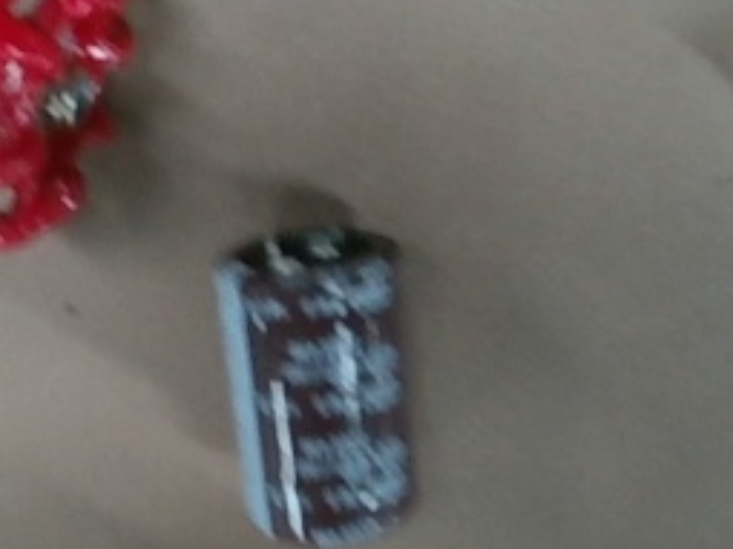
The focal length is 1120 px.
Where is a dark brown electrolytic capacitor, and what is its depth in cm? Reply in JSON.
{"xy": [306, 297], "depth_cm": 17.3}
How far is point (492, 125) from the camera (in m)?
0.188
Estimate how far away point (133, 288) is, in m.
0.202
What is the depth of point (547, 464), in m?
0.204
